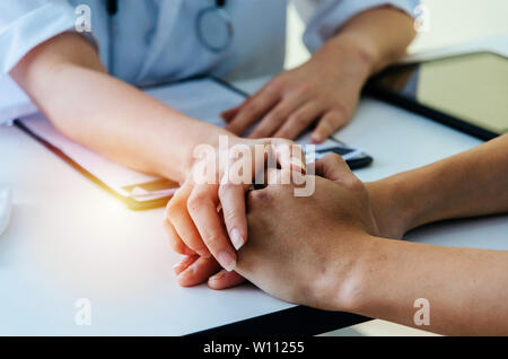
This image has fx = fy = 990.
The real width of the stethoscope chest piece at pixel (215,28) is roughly 45 millimetres.
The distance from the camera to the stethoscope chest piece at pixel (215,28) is 993 millimetres.
